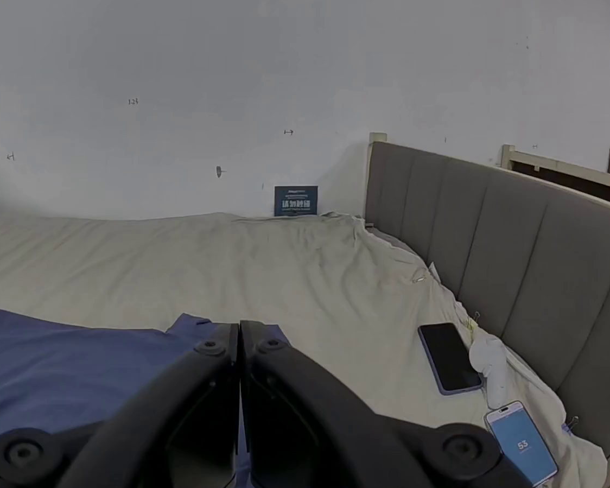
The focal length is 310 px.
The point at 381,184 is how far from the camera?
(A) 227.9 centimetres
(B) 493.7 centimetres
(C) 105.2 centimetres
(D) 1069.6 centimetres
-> (C) 105.2 centimetres
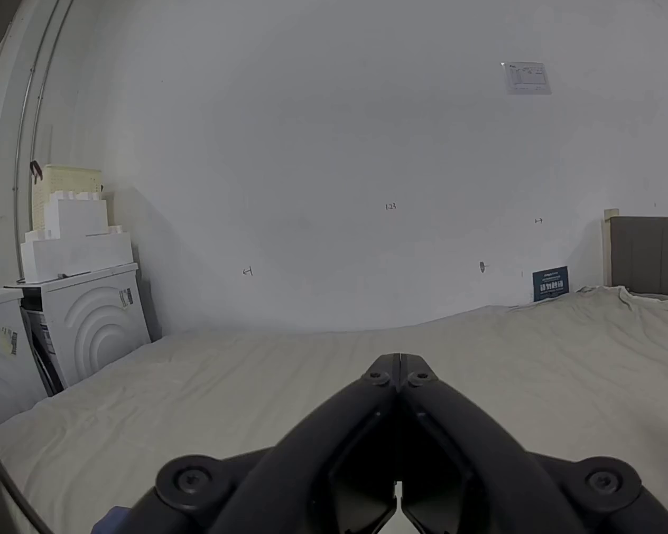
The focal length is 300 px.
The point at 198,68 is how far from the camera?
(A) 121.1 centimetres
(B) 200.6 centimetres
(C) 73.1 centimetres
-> (A) 121.1 centimetres
